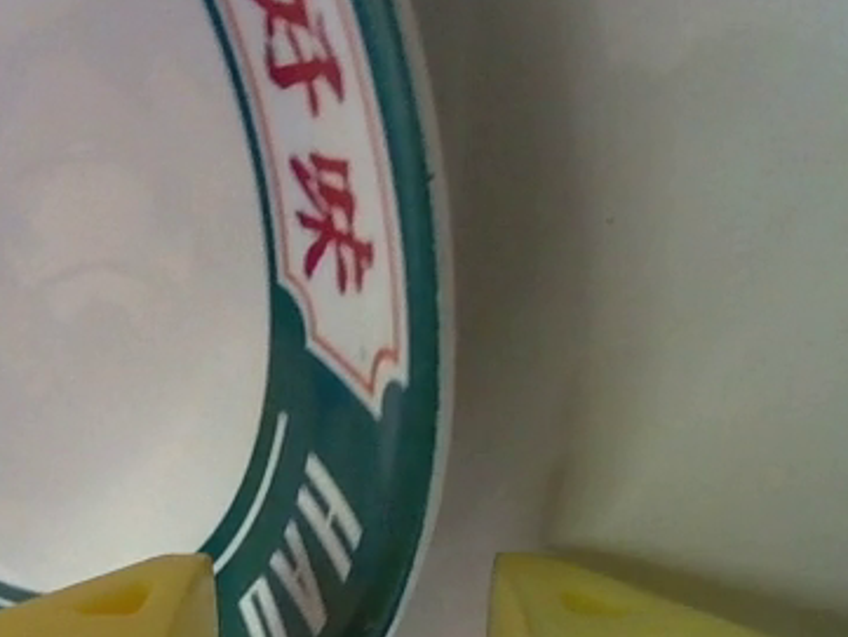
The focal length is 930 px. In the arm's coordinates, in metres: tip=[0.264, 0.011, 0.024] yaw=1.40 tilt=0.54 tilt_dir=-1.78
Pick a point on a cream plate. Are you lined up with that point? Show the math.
Cream plate: at (19, 224)
Where the gripper would land: (354, 600)
Gap right in the picture ~ -0.051 m
Gap up in the picture ~ 0.028 m
Picture right, in the arm's axes = (cos(yaw), sin(yaw)) = (cos(1.40), sin(1.40)) = (0.170, 0.985)
Picture up, in the arm's axes = (-sin(yaw), cos(yaw)) = (-0.985, 0.170)
Move = gap right * picture right + gap up * picture up = -0.051 * (0.170, 0.985) + 0.028 * (-0.985, 0.170) = (-0.036, -0.045) m
Target = tip + move = (0.264, 0.011) + (-0.036, -0.045) = (0.228, -0.034) m
Distance to move = sqrt((-0.036)**2 + (-0.045)**2) = 0.058 m
Lined up (within 0.02 m)? 0.058 >= 0.02, so no
